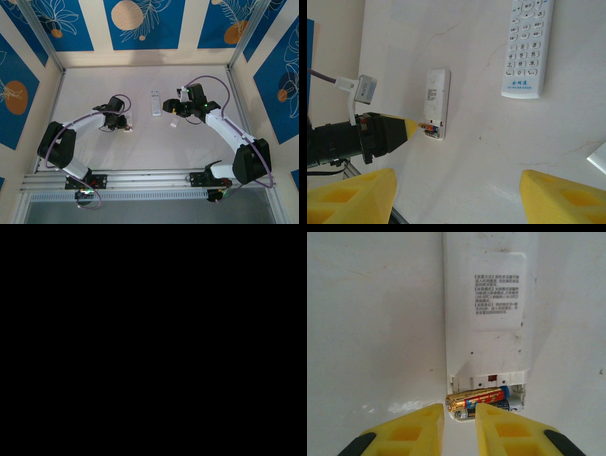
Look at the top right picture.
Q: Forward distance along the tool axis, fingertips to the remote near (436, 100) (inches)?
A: It's 9.2 inches.
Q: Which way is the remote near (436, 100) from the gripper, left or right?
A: Left, as far as I can tell.
